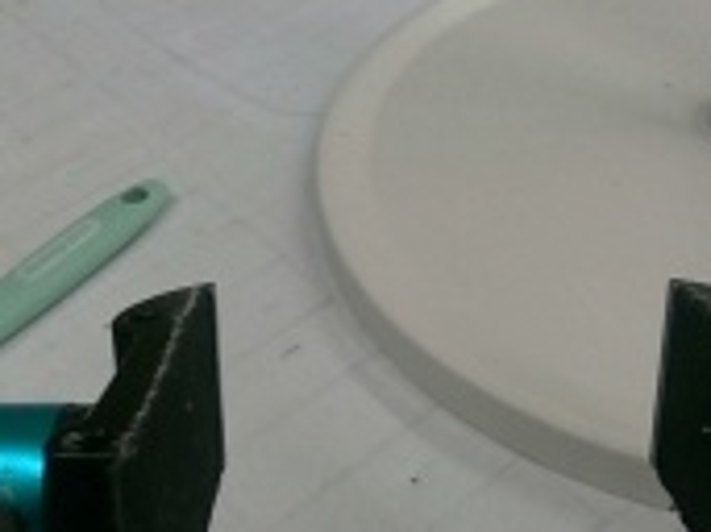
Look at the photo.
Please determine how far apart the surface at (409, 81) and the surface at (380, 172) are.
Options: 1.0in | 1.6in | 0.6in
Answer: 1.6in
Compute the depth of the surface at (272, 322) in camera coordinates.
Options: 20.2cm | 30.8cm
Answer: 20.2cm
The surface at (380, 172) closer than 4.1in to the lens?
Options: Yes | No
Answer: No
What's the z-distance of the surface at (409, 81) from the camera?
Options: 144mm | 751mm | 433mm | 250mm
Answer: 250mm
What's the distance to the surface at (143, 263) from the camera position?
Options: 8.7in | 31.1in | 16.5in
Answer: 8.7in
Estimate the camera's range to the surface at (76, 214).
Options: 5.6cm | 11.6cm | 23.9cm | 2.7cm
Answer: 23.9cm
